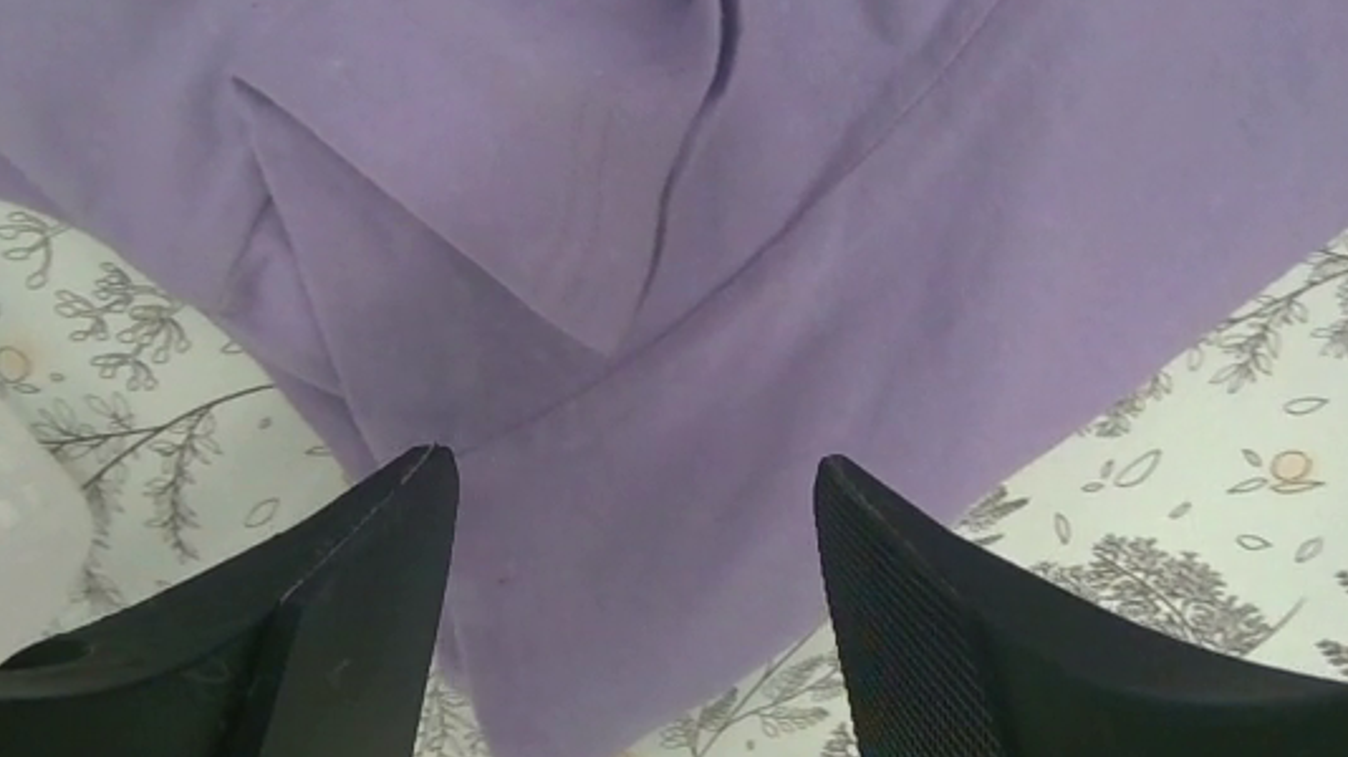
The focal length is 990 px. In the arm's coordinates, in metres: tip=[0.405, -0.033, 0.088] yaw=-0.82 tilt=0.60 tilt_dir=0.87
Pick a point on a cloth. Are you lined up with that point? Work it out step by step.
Cloth: at (581, 97)
Spot straight below the gripper: (656, 349)
Offset right in the picture ≈ -0.016 m
Offset up in the picture ≈ 0.053 m
Picture right, in the arm's axes = (cos(yaw), sin(yaw)) = (cos(-0.82), sin(-0.82)) = (0.682, -0.731)
Picture up, in the arm's axes = (-sin(yaw), cos(yaw)) = (0.731, 0.682)
Move = offset right · picture right + offset up · picture up = -0.016 · (0.682, -0.731) + 0.053 · (0.731, 0.682) = (0.028, 0.048) m
New position = tip + move = (0.405, -0.033) + (0.028, 0.048) = (0.433, 0.015) m
Distance to move = √(0.028² + 0.048²) = 0.056 m
Lined up (within 0.02 m)? 0.056 ≥ 0.02, so no
